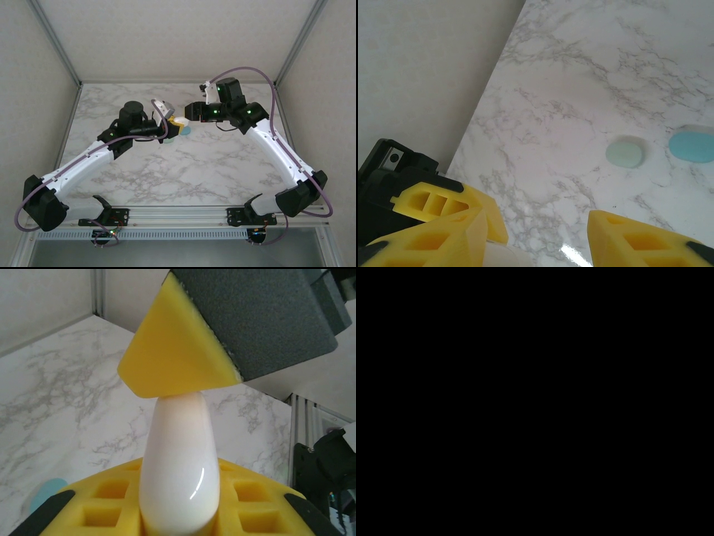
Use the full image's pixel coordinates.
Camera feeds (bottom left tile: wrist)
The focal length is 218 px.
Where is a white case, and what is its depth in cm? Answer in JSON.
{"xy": [178, 470], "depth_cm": 5.7}
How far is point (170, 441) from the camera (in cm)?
6.5
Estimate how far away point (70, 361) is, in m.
0.55
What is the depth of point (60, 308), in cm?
64.9
